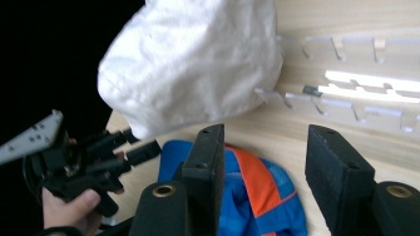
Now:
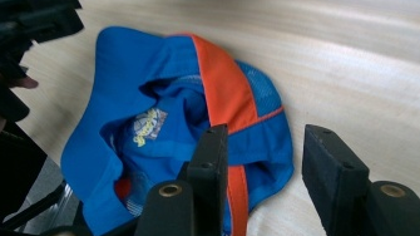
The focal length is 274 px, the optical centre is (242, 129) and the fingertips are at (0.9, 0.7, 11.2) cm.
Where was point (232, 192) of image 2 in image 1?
out of view
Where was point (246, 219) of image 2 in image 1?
out of view
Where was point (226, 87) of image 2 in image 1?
[258, 181]
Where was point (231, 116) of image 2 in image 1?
[264, 201]
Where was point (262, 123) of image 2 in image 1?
[283, 204]
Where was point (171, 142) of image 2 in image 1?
[224, 217]
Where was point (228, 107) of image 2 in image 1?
[262, 195]
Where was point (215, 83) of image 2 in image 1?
[251, 180]
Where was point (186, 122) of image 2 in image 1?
[234, 204]
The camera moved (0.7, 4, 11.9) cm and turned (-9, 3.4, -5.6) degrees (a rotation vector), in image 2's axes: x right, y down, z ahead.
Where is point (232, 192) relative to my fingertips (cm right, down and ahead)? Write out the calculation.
Match in image 1: out of view, so can't triangulate
Estimated depth: about 17.4 cm
Right of the camera = (x - centre x) * depth / focal length = (232 - 242) * 17.4 / 274 = -0.6 cm
Down from the camera = (y - centre y) * depth / focal length = (192 - 129) * 17.4 / 274 = 4.0 cm
Offset = (right, down, depth) - fingertips = (-0.6, 4.0, 17.4) - (0.9, 0.7, 11.2) = (-1.5, 3.3, 6.2) cm
Is that point where the fingertips would close? no
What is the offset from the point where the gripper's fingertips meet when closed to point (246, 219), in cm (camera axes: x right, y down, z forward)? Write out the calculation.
Match in image 1: out of view, so can't triangulate
Estimated depth: about 18.0 cm
Right of the camera = (x - centre x) * depth / focal length = (246 - 242) * 18.0 / 274 = 0.3 cm
Down from the camera = (y - centre y) * depth / focal length = (219 - 129) * 18.0 / 274 = 5.9 cm
Offset = (right, down, depth) - fingertips = (0.3, 5.9, 18.0) - (0.9, 0.7, 11.2) = (-0.6, 5.2, 6.8) cm
Is that point where the fingertips would close? no
